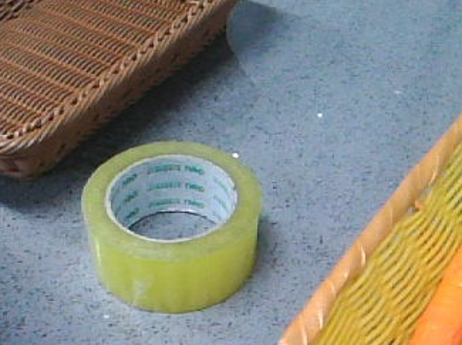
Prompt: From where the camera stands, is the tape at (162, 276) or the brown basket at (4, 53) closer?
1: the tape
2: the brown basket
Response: 1

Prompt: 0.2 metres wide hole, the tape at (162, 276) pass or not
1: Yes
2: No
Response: 1

